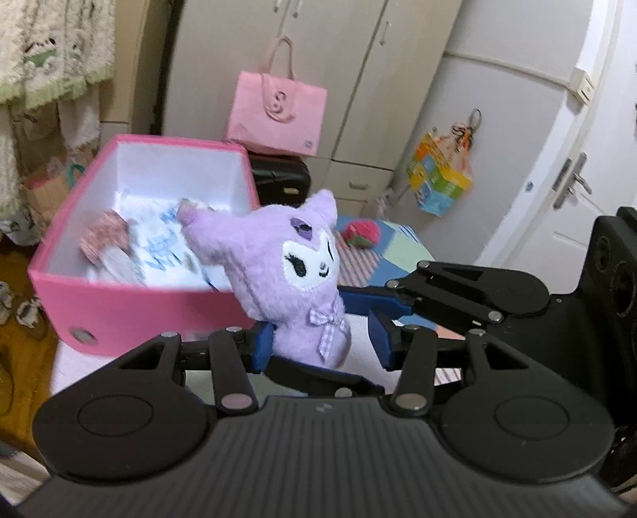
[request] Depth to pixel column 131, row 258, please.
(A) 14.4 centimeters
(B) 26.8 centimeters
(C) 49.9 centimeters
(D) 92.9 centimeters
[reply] B
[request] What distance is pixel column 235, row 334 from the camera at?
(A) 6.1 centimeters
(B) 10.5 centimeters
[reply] B
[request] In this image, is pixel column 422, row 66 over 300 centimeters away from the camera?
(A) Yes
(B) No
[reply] B
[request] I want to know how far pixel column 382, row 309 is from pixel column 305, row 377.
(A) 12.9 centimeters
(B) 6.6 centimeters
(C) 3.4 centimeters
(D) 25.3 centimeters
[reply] B
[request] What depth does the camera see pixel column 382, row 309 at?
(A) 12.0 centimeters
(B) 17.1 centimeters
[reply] B
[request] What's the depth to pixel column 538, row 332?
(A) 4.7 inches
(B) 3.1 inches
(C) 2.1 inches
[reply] A
